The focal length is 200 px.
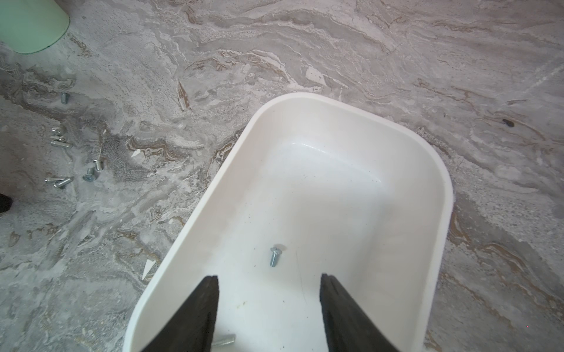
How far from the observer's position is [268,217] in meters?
0.21

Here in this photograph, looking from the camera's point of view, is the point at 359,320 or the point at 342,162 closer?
the point at 359,320

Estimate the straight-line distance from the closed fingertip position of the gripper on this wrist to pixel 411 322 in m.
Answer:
0.10

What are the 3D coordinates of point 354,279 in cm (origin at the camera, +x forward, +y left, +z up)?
(18.7, -8.0, -9.4)

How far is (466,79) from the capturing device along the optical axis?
0.26m

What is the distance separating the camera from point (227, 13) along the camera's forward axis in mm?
342

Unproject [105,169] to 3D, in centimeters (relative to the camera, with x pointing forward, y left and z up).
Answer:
(25.2, 21.1, 0.4)

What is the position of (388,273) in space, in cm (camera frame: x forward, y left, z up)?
(17.9, -10.8, -8.5)

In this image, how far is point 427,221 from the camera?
0.15 m

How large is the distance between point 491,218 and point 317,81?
237 mm

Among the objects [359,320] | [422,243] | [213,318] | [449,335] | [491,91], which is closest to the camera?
[359,320]

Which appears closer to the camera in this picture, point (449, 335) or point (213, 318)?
point (213, 318)

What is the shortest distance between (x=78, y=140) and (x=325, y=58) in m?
0.36

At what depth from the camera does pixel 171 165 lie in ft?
0.81

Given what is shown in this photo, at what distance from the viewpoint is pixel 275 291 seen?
0.615ft

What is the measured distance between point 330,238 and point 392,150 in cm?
9.8

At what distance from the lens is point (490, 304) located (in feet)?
0.57

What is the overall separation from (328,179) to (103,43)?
0.43 metres

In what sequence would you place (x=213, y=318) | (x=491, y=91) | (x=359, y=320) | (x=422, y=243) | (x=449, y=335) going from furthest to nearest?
(x=491, y=91), (x=449, y=335), (x=422, y=243), (x=213, y=318), (x=359, y=320)

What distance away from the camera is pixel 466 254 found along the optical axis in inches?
7.44

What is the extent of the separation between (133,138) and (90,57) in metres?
0.19

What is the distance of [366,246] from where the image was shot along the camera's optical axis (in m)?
0.20

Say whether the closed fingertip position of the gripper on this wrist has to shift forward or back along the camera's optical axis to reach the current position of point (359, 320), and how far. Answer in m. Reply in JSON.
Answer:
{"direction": "back", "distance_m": 0.031}

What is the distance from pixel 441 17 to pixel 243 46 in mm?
303

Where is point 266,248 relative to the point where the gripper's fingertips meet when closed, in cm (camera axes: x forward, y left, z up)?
(10.6, 0.5, -2.0)

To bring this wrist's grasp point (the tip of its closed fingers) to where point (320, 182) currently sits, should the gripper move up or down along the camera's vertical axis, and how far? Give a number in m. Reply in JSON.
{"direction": "up", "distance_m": 0.041}

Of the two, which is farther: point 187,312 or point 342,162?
point 342,162
